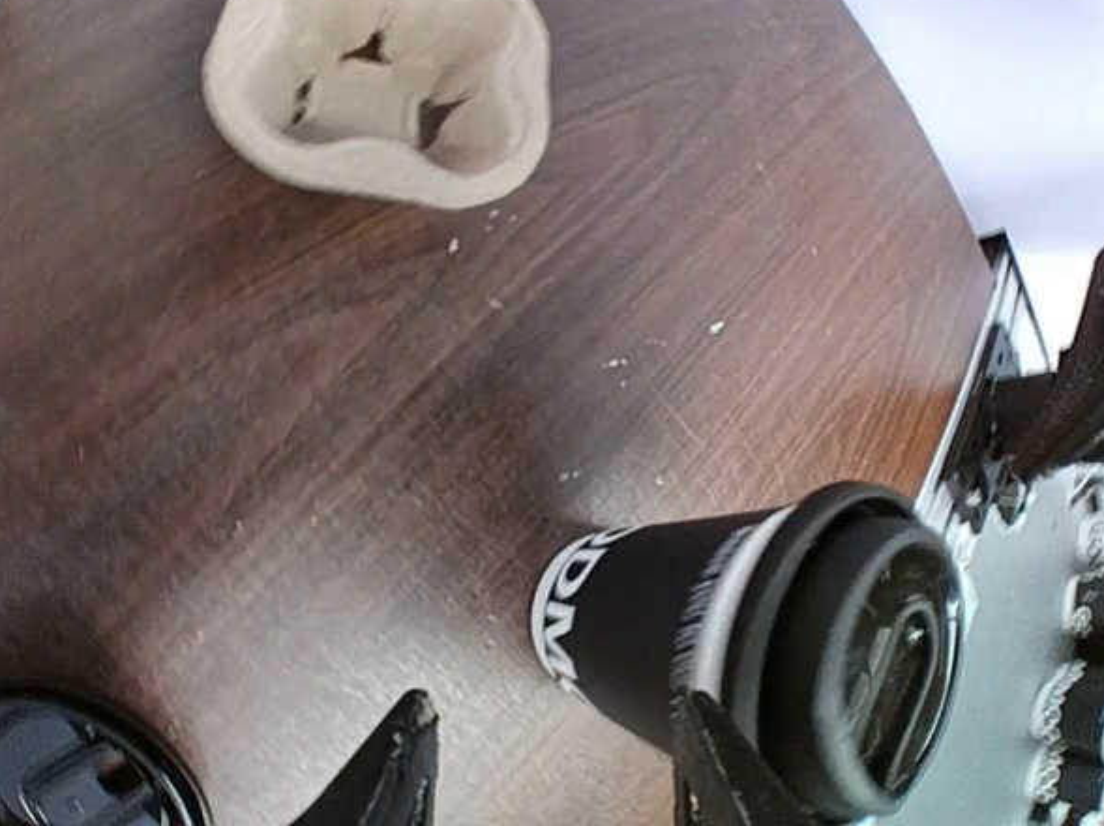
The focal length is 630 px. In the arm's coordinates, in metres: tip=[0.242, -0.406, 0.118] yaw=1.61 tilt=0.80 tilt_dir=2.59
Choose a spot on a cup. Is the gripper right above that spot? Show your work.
Cup: at (816, 611)
Where the gripper would land: (385, 627)
Gap right in the image: about 0.052 m
Gap up in the image: about 0.014 m
Image right, in the arm's axes = (cos(yaw), sin(yaw)) = (cos(1.61), sin(1.61)) = (-0.039, 0.999)
Image up, in the arm's axes = (-sin(yaw), cos(yaw)) = (-0.999, -0.039)
Move = gap right * image right + gap up * image up = 0.052 * (-0.039, 0.999) + 0.014 * (-0.999, -0.039) = (-0.016, 0.051) m
Target = tip + move = (0.242, -0.406) + (-0.016, 0.051) = (0.226, -0.355) m
Distance to move = sqrt((-0.016)^2 + 0.051^2) = 0.053 m
Lined up (within 0.02 m)? 0.053 >= 0.02, so no
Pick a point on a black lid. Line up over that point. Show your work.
Black lid: at (104, 765)
Where the gripper would land: (385, 627)
Gap right in the image: about -0.090 m
Gap up in the image: about -0.044 m
Image right, in the arm's axes = (cos(yaw), sin(yaw)) = (cos(1.61), sin(1.61)) = (-0.039, 0.999)
Image up, in the arm's axes = (-sin(yaw), cos(yaw)) = (-0.999, -0.039)
Move = gap right * image right + gap up * image up = -0.090 * (-0.039, 0.999) + (-0.044) * (-0.999, -0.039) = (0.047, -0.088) m
Target = tip + move = (0.242, -0.406) + (0.047, -0.088) = (0.289, -0.494) m
Distance to move = sqrt(0.047^2 + (-0.088)^2) = 0.100 m
Lined up already (within 0.02 m)? 0.100 >= 0.02, so no
